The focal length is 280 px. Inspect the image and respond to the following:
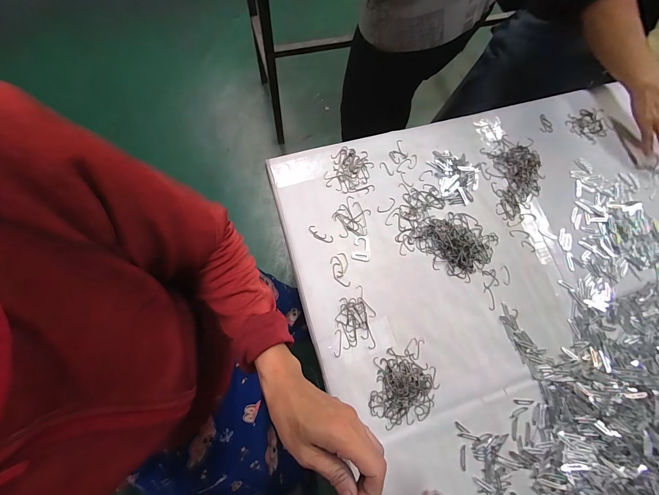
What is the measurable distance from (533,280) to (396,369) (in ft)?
0.948

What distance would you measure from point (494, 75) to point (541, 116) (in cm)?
33.2

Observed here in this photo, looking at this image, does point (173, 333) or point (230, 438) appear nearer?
point (173, 333)

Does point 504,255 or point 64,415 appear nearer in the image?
point 64,415

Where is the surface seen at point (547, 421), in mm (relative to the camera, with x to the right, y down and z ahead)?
(332, 265, 424)

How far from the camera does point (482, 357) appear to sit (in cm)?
44.3

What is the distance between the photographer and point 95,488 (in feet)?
0.674

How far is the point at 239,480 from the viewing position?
47.3 centimetres

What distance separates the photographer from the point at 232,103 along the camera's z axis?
1.442m

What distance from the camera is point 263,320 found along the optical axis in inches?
11.90

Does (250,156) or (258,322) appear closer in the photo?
(258,322)

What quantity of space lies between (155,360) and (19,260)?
0.147 meters

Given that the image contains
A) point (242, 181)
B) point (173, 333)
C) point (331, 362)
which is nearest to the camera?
point (173, 333)

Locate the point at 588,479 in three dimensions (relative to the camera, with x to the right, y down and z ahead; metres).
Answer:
(0.365, 0.326, 0.391)

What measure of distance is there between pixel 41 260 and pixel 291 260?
33.2 centimetres

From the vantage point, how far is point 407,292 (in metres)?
0.466

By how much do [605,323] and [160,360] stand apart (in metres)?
0.657

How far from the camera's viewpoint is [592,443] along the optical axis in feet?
1.338

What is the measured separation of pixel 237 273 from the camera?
32.6 cm

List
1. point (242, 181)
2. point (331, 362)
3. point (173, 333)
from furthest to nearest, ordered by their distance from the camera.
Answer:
point (242, 181), point (331, 362), point (173, 333)

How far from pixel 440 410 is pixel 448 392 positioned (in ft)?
0.093

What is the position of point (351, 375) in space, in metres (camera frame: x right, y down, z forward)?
(0.033, 0.195, 0.424)

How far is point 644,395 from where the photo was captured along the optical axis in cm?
41.5
